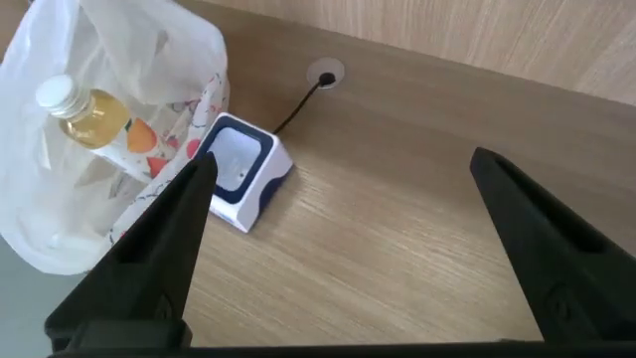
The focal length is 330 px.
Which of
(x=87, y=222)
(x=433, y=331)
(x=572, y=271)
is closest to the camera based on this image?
(x=572, y=271)

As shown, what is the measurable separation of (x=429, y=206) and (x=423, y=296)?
103 mm

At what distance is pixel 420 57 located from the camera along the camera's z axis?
1.544 ft

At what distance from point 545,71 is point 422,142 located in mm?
170

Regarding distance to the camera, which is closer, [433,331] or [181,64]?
[433,331]

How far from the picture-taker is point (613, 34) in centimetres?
33.0

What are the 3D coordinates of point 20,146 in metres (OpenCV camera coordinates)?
(-0.304, -0.032, 0.329)

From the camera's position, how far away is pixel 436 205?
0.383 metres

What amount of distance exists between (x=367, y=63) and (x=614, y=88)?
0.300 metres

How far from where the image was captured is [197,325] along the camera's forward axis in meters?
0.364

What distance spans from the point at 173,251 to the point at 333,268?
30.3cm

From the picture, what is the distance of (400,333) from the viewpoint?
33.3cm

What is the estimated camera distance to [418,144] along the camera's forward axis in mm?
418

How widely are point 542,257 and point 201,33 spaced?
45.7cm

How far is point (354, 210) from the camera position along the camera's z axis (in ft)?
1.295

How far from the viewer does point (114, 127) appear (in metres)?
0.338

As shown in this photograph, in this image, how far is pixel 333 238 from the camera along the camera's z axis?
0.384 m

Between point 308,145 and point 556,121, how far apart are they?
0.311 meters

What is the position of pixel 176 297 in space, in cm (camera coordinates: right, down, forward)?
(-3.7, 3.2, 8.5)

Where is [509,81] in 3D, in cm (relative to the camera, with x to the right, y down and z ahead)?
(25.3, -12.7, 42.4)

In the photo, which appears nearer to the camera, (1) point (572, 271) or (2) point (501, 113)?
(1) point (572, 271)

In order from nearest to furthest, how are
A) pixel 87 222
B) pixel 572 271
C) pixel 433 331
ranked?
pixel 572 271 → pixel 433 331 → pixel 87 222

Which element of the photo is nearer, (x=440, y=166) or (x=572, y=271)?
(x=572, y=271)
